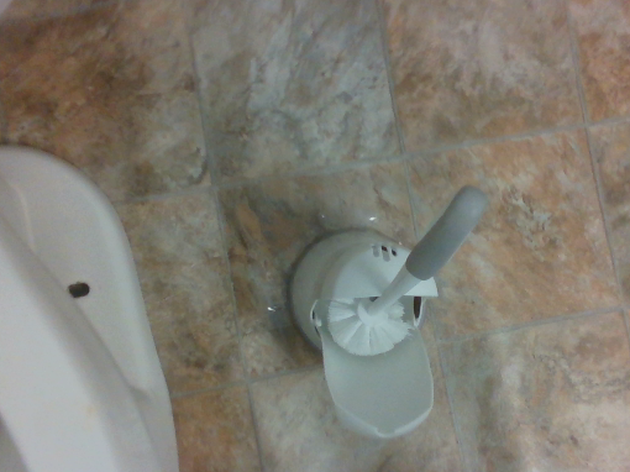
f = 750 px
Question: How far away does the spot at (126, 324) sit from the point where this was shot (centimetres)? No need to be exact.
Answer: 73 cm

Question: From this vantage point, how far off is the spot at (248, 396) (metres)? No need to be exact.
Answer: 0.75 m

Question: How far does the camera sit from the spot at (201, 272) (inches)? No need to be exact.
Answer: 30 in

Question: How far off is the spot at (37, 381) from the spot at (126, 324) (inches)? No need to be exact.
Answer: 14 in

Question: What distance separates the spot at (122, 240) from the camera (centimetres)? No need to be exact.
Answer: 75 cm

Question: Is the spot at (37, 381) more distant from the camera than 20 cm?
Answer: yes

